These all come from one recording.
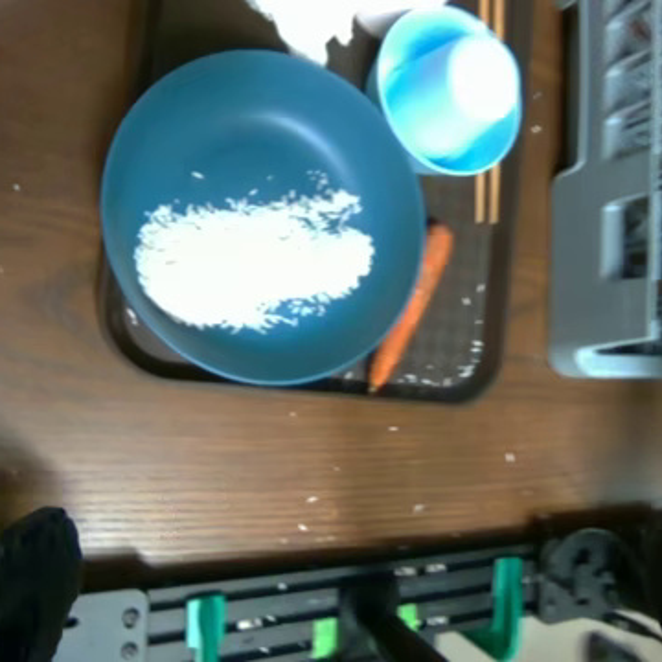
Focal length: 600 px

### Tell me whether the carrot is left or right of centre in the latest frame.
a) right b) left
a

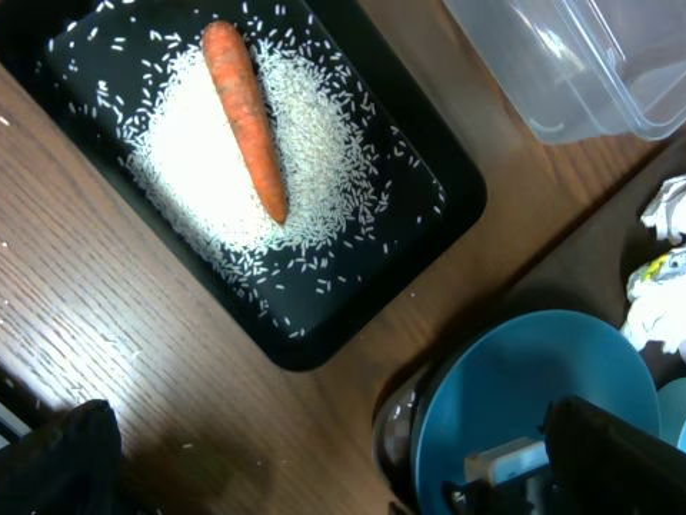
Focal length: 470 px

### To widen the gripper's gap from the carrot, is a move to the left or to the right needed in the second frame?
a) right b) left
a

